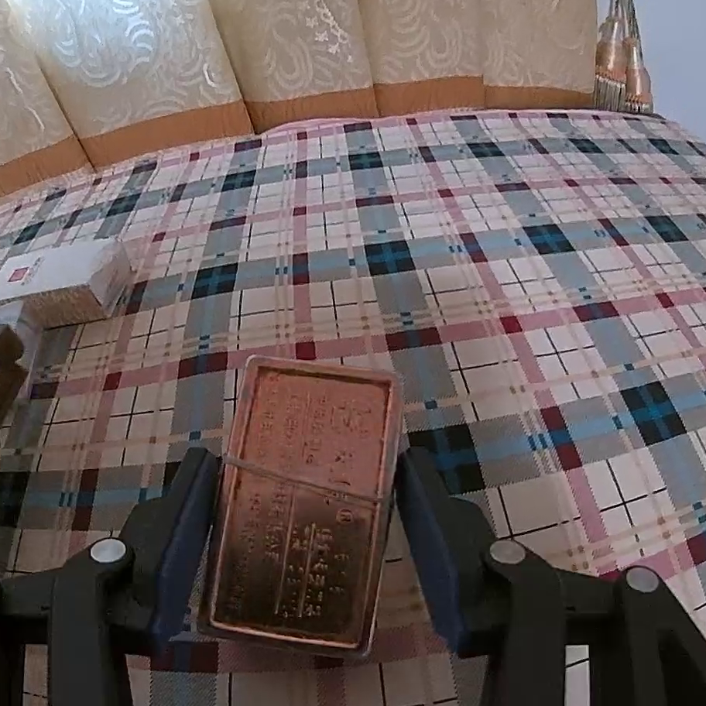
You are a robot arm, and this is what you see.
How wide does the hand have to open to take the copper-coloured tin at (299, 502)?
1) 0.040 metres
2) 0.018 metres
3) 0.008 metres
1
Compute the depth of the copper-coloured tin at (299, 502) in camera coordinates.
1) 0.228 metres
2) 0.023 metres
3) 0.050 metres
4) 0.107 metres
4
